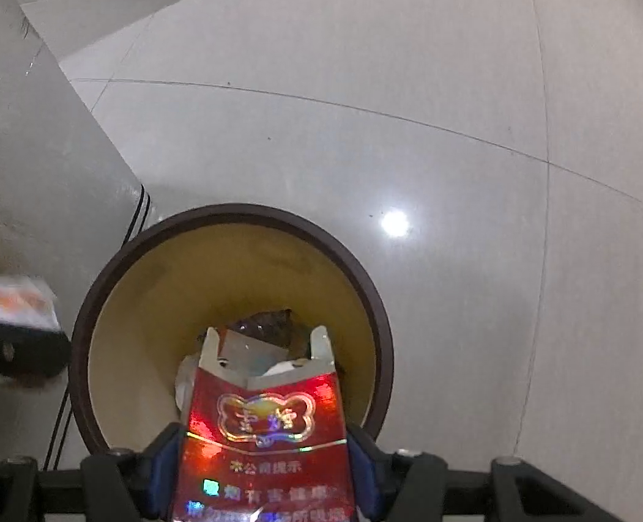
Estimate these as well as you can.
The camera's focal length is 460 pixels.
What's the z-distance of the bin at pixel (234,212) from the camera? Its depth is about 13.6 inches.
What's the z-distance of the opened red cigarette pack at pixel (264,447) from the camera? Its depth is about 4.5 inches.
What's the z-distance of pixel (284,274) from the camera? Its depth is about 16.8 inches.
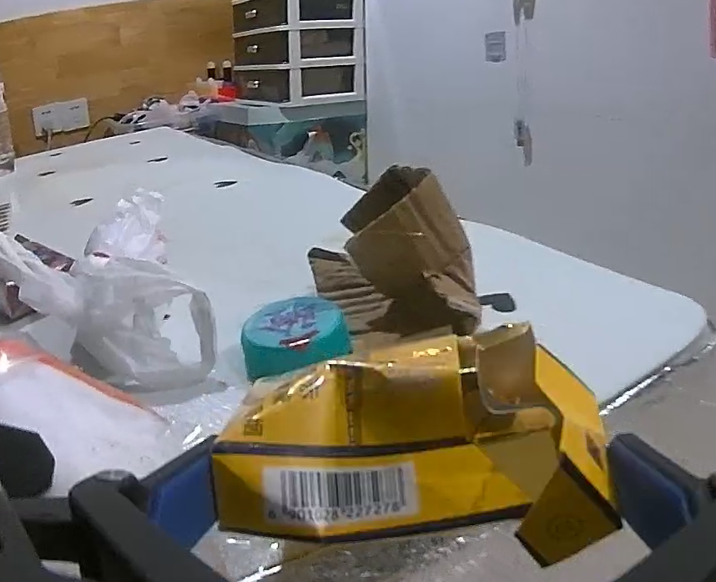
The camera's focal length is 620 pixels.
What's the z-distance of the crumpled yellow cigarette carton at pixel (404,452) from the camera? Its depth is about 4.8 inches.
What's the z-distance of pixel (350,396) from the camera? Its depth is about 5.1 inches.
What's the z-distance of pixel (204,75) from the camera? Its depth is about 72.3 inches.
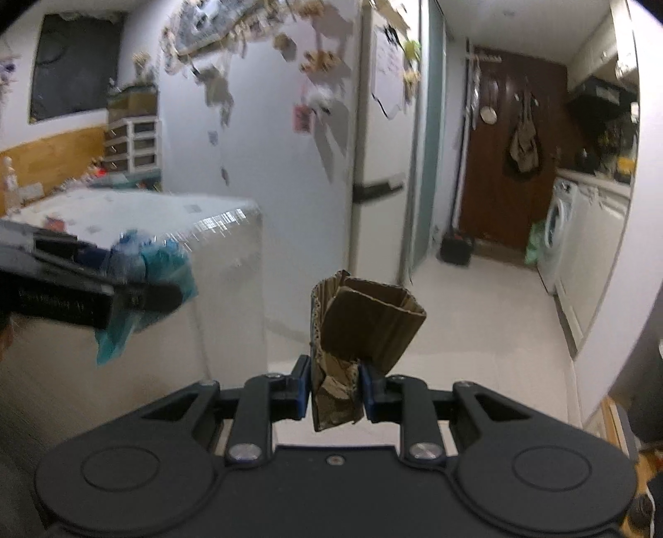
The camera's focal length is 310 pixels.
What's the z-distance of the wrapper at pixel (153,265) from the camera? Its depth is about 6.3 inches.
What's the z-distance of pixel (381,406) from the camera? Its depth is about 3.7 inches.
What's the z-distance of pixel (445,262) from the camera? Its depth is about 89.6 inches.
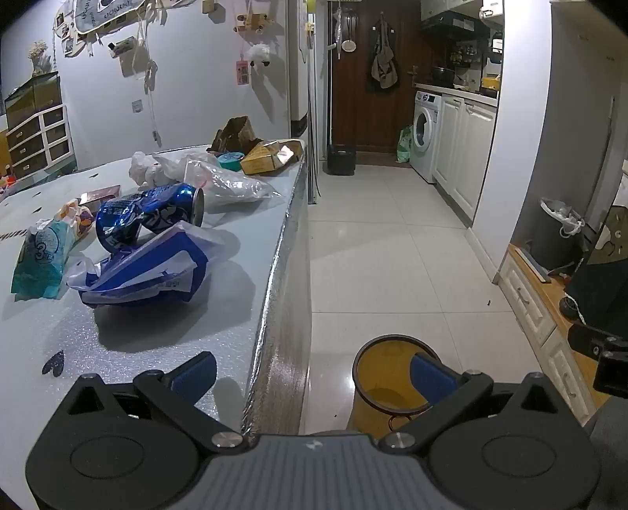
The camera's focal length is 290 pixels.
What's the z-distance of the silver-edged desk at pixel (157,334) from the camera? Its depth is about 7.2 inches.
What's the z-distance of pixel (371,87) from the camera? Its depth is about 99.4 inches.
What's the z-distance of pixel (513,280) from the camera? Its depth is about 47.3 inches.
